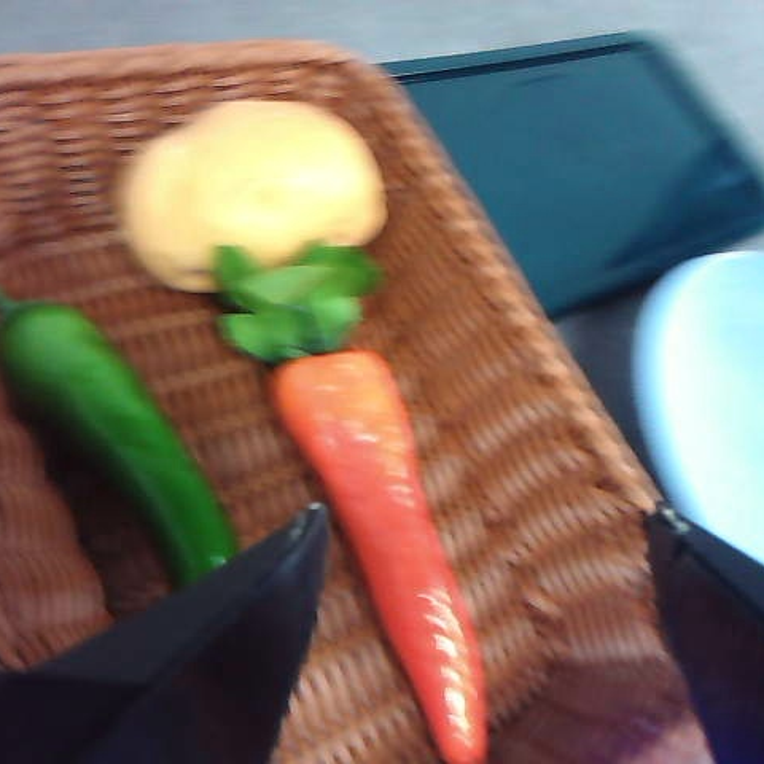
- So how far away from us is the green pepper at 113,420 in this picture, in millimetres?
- Approximately 220 millimetres
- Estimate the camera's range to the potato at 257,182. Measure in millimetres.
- Approximately 241 millimetres
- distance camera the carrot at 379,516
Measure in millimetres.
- Approximately 236 millimetres
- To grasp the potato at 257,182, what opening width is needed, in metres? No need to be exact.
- Approximately 0.06 metres
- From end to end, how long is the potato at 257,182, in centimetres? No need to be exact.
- Approximately 9 centimetres
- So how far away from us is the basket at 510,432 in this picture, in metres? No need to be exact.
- Approximately 0.27 metres
